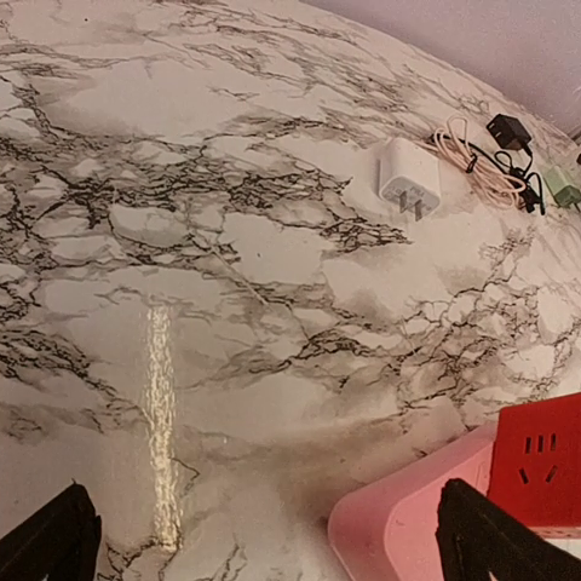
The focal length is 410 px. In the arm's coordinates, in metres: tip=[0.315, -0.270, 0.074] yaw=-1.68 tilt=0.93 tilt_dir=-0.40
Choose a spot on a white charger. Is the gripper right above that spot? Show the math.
White charger: at (408, 178)
Where the gripper would land: (206, 500)
Gap right in the image ~ 0.115 m
Gap up in the image ~ 0.181 m
Image right, in the arm's axes = (cos(yaw), sin(yaw)) = (cos(-1.68), sin(-1.68)) = (-0.109, -0.994)
Image up, in the arm's axes = (-sin(yaw), cos(yaw)) = (0.994, -0.109)
Move = gap right * image right + gap up * image up = 0.115 * (-0.109, -0.994) + 0.181 * (0.994, -0.109) = (0.167, -0.134) m
Target = tip + move = (0.315, -0.270) + (0.167, -0.134) = (0.482, -0.404) m
Distance to move = sqrt(0.167**2 + (-0.134)**2) = 0.214 m
Lined up (within 0.02 m)? 0.214 >= 0.02, so no
